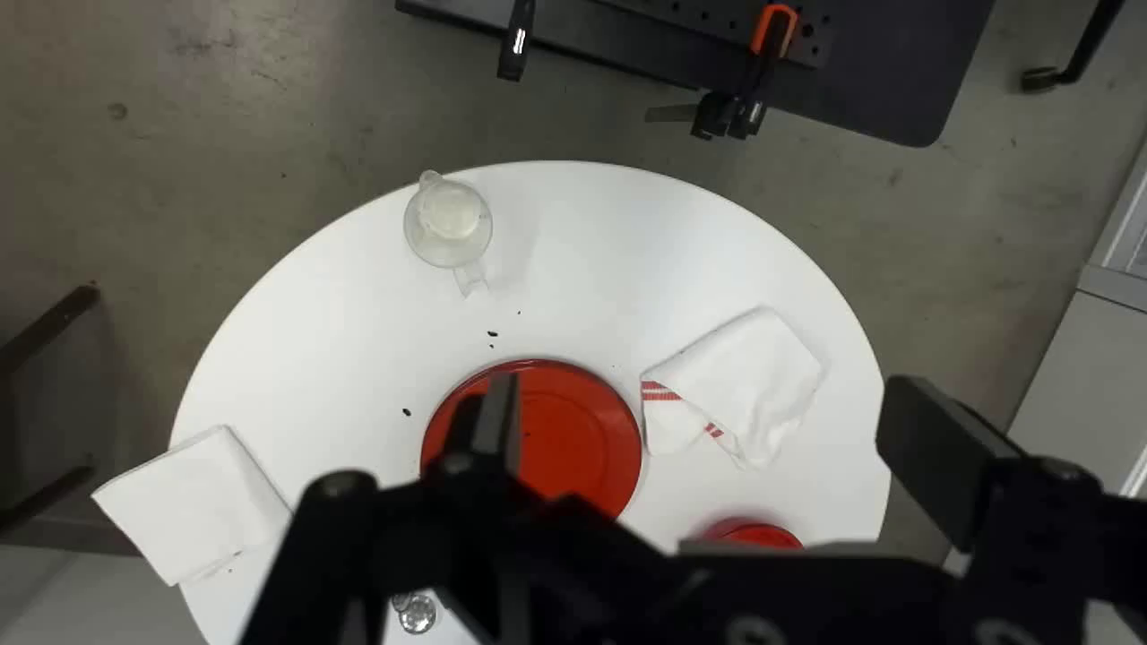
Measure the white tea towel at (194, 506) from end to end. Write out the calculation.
True size ≈ 17.0 cm
Edge pixels: (132, 540), (262, 471)
Size in pixels = √((262 − 132)² + (540 − 471)²) = 147 px
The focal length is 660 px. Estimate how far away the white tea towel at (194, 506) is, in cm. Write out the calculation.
Depth = focal length × true size ÷ size in pixels = 660 × 17.0 ÷ 147 = 76.3 cm
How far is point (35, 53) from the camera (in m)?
1.272
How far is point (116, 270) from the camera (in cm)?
141.0
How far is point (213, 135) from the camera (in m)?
1.354
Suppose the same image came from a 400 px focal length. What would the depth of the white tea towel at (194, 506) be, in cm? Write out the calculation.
Depth = focal length × true size ÷ size in pixels = 400 × 17.0 ÷ 147 = 46.3 cm
